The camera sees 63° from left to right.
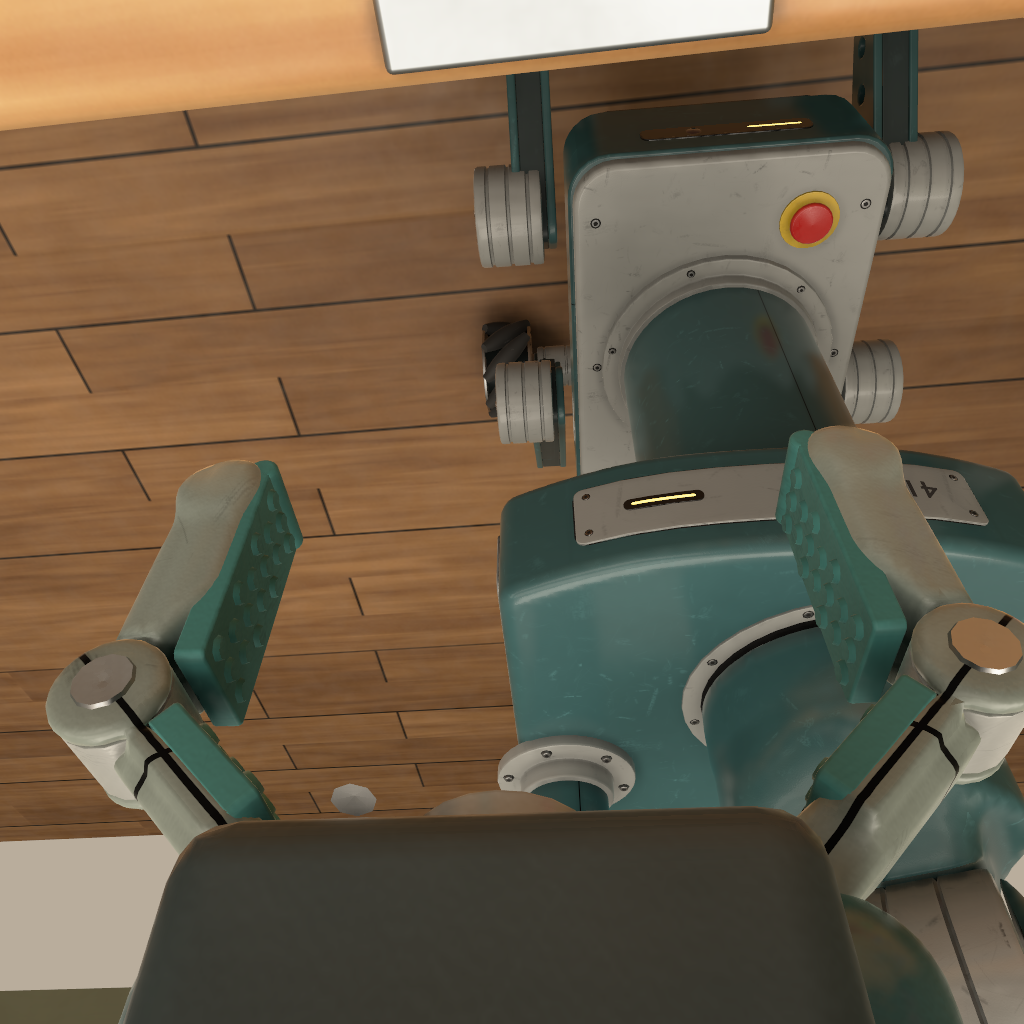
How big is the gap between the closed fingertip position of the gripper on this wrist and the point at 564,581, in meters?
0.305

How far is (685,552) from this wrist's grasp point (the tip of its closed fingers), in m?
0.301

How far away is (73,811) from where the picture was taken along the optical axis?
2.349m

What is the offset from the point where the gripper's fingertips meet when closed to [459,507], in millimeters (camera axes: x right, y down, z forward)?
(-99, -4, 1411)

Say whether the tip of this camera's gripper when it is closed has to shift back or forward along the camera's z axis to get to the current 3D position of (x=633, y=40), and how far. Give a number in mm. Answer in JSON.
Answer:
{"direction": "forward", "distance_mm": 178}

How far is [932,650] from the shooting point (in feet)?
0.276

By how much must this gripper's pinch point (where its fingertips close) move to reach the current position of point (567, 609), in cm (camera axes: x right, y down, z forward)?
(2.6, 5.5, 31.4)

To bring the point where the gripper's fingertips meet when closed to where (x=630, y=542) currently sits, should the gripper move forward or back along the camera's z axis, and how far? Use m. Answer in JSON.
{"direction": "forward", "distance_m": 0.300}

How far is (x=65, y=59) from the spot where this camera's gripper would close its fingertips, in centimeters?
30.4

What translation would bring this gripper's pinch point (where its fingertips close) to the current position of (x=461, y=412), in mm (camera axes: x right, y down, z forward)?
(-87, -161, 1263)

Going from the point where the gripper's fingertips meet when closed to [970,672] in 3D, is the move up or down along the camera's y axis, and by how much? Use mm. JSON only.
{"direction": "down", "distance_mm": 20}

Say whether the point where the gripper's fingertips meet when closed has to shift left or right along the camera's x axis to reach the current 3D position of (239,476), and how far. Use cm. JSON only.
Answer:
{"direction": "left", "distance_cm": 4.0}

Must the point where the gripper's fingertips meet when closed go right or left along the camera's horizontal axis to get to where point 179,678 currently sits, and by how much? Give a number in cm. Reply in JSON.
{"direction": "left", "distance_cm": 4.2}

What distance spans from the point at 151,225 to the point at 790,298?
896 mm

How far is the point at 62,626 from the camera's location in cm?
177.9

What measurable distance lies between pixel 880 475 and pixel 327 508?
1483 millimetres

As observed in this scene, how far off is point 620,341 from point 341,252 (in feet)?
1.958

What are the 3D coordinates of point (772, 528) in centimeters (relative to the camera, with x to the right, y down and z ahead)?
(12.8, 0.8, 41.1)

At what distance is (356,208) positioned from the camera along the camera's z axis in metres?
1.145

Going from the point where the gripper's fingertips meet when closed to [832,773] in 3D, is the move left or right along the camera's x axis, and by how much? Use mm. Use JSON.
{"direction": "right", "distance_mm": 26}
